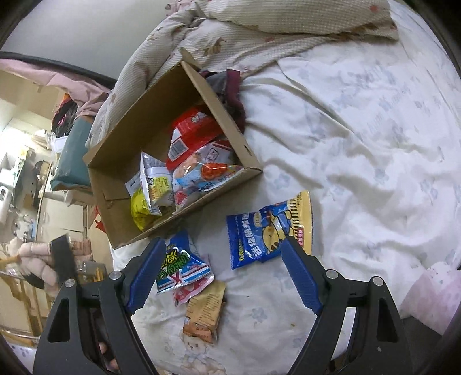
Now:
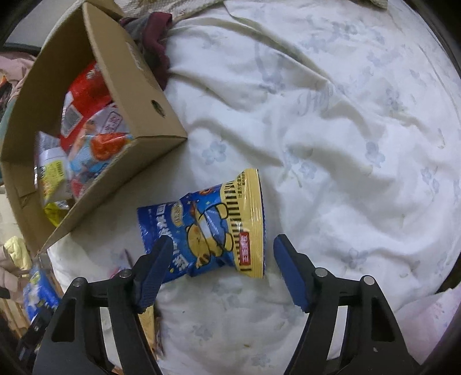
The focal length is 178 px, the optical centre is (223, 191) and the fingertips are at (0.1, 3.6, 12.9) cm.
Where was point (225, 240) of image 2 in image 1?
[289, 231]
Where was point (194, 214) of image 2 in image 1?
[269, 218]
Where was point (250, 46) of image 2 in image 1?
[301, 106]
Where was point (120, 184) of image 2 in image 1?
[212, 199]
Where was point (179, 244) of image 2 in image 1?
[257, 239]
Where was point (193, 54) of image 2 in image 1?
[262, 109]
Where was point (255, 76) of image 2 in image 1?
[306, 129]
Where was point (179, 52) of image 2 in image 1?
[251, 107]
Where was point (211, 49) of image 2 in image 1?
[275, 106]
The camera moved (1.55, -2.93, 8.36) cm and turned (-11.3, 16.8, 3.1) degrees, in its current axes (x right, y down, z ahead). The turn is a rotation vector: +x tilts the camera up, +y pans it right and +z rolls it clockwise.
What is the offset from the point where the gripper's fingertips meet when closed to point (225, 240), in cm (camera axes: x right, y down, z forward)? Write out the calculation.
Same point in image 1: (289, 231)
Lens distortion: small
Without the rotation = (289, 231) rotated by (11.3, -16.8, -3.1) degrees = (234, 192)
Disparity in y = 192 - 240 = -48 px
Pixels from centre = 192 - 191 = 1 px
Depth = (focal length * move down - pixels from centre * move ahead) / disparity = (178 * (-2.93) - 1 * 8.36) / (-48) = (-521.54 - 8.36) / (-48) = -529.9 / (-48) = 11.0 cm
Right of the camera = (x - centre x) * depth / focal length = (225 - 223) * 11.0 / 178 = 0.1 cm
Down from the camera = (y - centre y) * depth / focal length = (240 - 191) * 11.0 / 178 = 3.0 cm
Offset = (right, down, depth) - fingertips = (0.1, 3.0, 11.0) - (0.1, 3.6, 12.9) = (0.0, -0.6, -1.9) cm
Between the fingers? maybe
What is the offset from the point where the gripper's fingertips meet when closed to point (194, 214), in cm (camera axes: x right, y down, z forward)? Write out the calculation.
Same point in image 1: (269, 218)
Lens distortion: small
Without the rotation = (269, 218) rotated by (11.3, -16.8, -3.1) degrees = (216, 181)
Disparity in y = 181 - 214 = -33 px
Pixels from centre = 181 - 191 = -10 px
Depth = (focal length * move down - pixels from centre * move ahead) / disparity = (178 * (-2.93) - (-10) * 8.36) / (-33) = (-521.54 - (-83.6)) / (-33) = -437.94 / (-33) = 13.3 cm
Right of the camera = (x - centre x) * depth / focal length = (194 - 223) * 13.3 / 178 = -2.2 cm
Down from the camera = (y - centre y) * depth / focal length = (214 - 191) * 13.3 / 178 = 1.7 cm
Offset = (right, down, depth) - fingertips = (-2.2, 1.7, 13.3) - (0.1, 3.6, 12.9) = (-2.3, -1.9, 0.4) cm
Between the fingers? maybe
